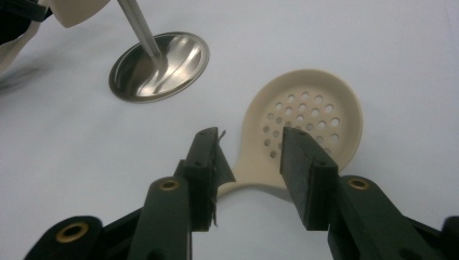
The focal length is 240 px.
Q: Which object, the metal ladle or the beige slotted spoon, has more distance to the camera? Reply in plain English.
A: Farther: the metal ladle
